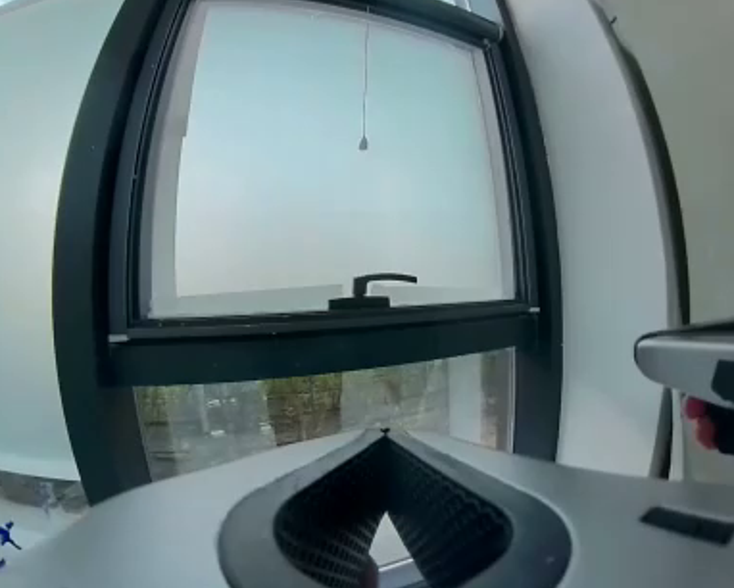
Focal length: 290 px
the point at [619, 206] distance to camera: 0.449 metres
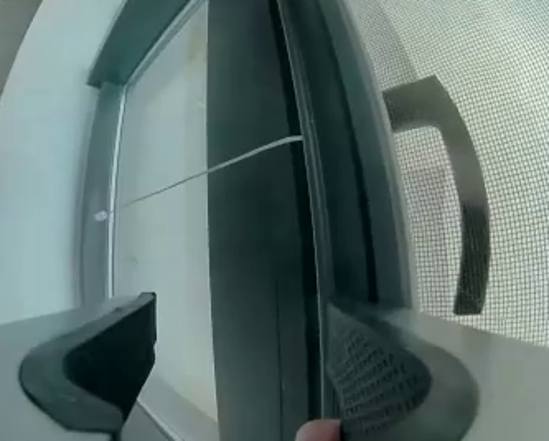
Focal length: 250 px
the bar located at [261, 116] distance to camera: 0.125 metres
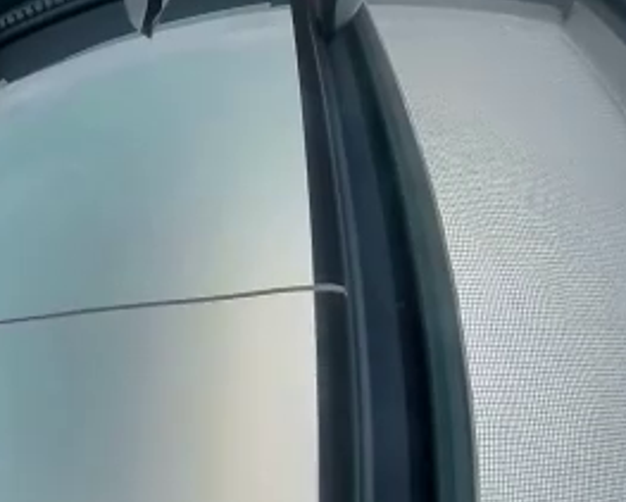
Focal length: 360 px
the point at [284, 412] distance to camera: 0.177 metres
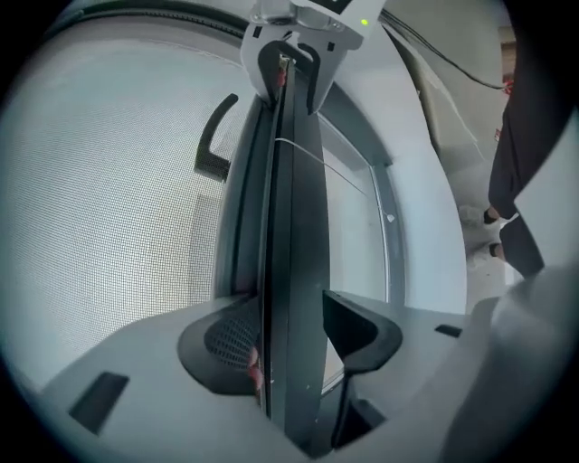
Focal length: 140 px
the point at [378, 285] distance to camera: 0.510 metres
